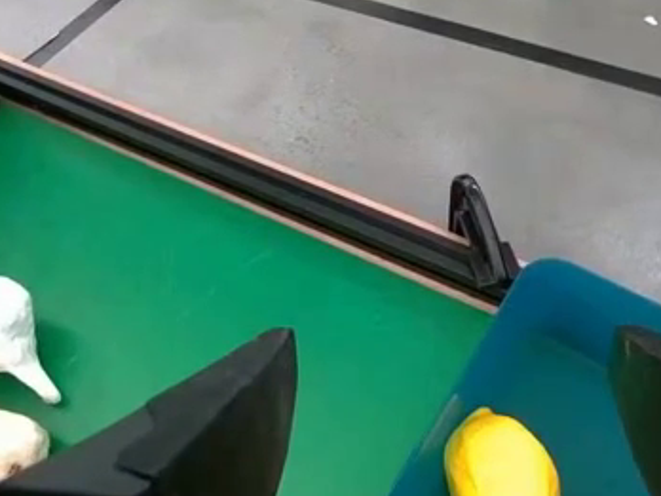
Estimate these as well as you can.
Question: At what distance from the camera does the blue translucent tub near 580,392 appear?
Answer: Depth: 32.3 centimeters.

Question: What's the depth to pixel 536,208?
Answer: About 136.8 centimeters.

Question: what is distance of pixel 124,52 to the camera
Answer: It's roughly 189.9 centimeters from the lens.

Question: How far away from the viewer does pixel 654,249 sit?
Answer: That's 125.4 centimeters.

